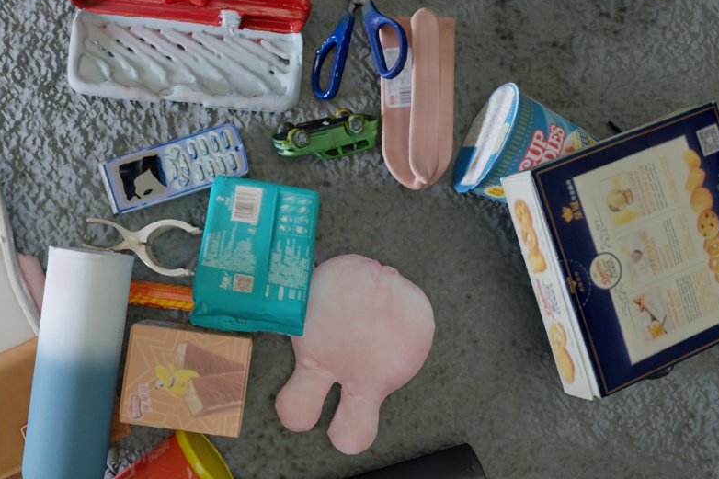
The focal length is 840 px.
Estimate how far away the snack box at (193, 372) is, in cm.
68.6
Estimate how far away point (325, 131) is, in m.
0.70
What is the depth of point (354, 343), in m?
0.68
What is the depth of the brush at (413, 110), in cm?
70.8
